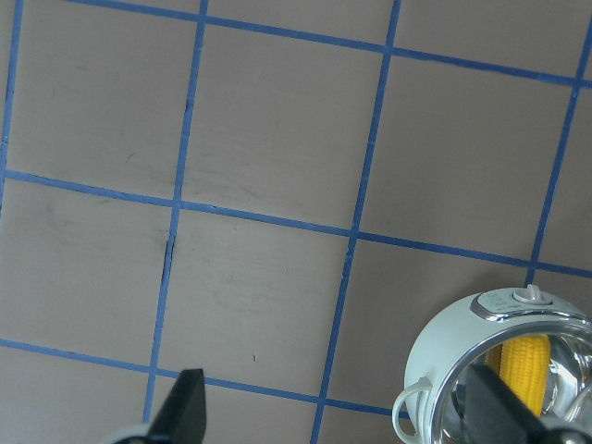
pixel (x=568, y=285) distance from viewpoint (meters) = 0.57
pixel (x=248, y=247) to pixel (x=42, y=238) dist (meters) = 0.28
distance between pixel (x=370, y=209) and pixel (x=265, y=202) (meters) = 0.14
